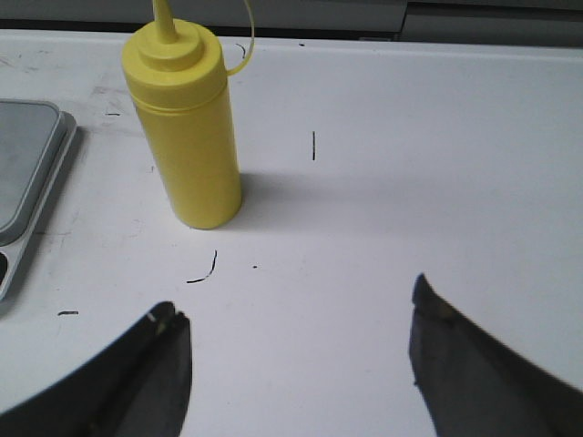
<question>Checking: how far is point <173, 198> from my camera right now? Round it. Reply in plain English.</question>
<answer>About 37 centimetres from the camera.</answer>
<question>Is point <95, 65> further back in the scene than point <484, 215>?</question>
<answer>Yes</answer>
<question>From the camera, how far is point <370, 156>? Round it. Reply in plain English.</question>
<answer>The depth is 44 centimetres.</answer>
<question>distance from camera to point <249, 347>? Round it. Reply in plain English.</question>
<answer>It's about 34 centimetres away.</answer>
